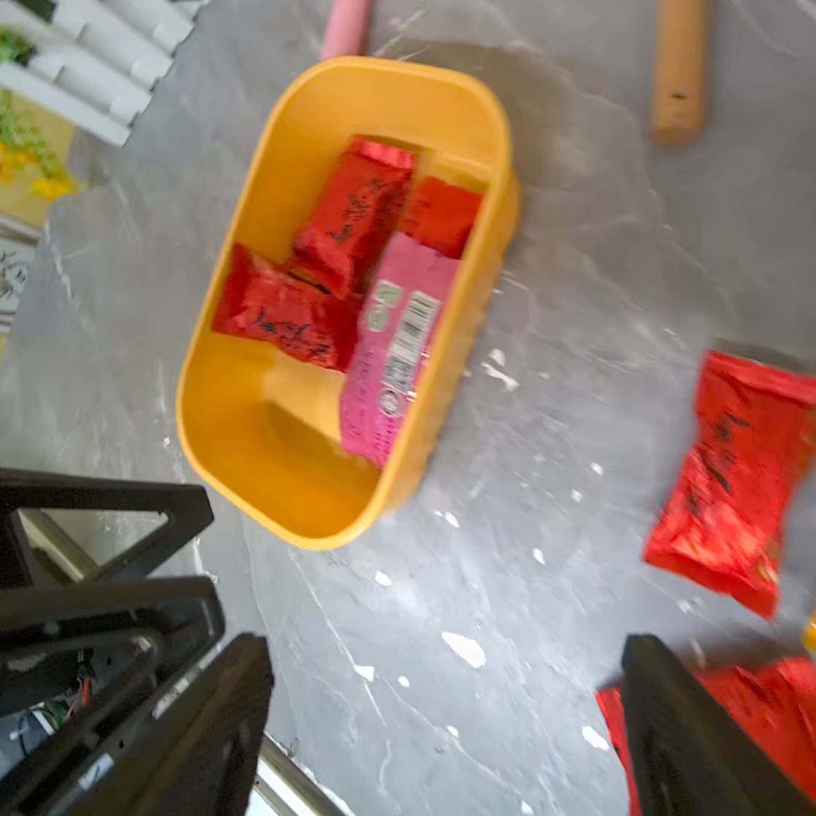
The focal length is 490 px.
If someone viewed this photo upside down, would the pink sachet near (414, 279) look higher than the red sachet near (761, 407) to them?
No
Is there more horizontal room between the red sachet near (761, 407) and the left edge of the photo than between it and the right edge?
Yes
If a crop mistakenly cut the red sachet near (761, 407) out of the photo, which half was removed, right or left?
Right
